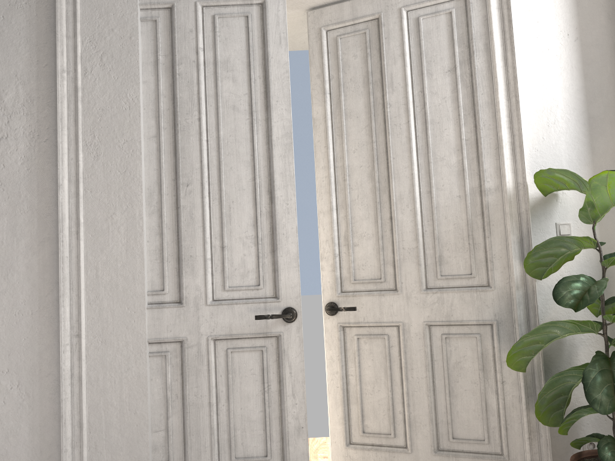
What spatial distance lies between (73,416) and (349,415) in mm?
1458

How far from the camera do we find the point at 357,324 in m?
3.02

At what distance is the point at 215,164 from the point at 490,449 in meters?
2.04

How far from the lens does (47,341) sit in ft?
8.78

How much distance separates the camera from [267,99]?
2.83 meters

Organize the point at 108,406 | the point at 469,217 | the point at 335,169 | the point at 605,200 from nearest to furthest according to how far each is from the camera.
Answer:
the point at 605,200 < the point at 108,406 < the point at 469,217 < the point at 335,169

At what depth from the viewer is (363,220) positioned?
3.07 metres

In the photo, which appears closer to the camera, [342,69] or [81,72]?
[81,72]

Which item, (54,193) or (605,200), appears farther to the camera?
(54,193)

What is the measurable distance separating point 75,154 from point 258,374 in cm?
148

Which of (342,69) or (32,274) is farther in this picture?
(342,69)

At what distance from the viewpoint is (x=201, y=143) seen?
9.13ft

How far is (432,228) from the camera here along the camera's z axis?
2.91 m

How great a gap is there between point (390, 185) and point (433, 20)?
3.13ft

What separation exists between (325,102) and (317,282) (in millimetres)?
41262

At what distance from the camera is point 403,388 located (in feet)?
9.56

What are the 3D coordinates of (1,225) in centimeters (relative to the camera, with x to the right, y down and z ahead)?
(-157, -5, 273)

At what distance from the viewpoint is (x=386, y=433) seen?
9.66 feet

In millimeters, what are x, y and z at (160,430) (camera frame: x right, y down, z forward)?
(-739, 985, 2680)

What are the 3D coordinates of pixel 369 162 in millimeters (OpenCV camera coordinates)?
(356, -420, 3076)

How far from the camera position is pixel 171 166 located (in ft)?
9.17

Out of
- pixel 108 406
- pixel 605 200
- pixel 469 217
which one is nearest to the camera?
pixel 605 200

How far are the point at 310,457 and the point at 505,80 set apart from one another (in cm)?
259
